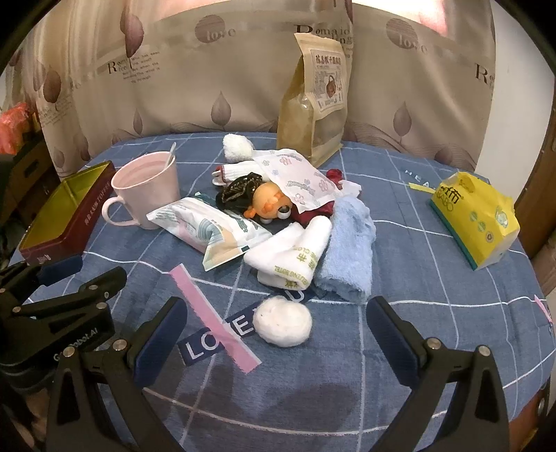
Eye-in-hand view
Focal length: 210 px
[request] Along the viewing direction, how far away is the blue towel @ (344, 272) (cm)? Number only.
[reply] 17.7
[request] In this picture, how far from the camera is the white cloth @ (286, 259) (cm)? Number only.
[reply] 18.0
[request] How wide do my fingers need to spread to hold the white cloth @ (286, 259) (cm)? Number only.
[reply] 7.9
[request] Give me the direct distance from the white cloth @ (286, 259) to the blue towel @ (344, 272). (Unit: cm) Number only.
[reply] 5.1
